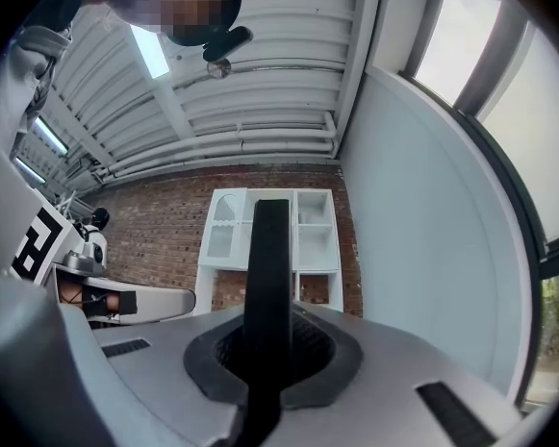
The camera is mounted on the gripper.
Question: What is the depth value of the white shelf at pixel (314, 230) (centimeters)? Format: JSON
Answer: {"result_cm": 109.2}

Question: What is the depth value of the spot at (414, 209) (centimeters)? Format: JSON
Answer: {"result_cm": 59.9}

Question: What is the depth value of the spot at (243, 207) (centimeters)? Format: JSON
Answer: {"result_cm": 108.8}

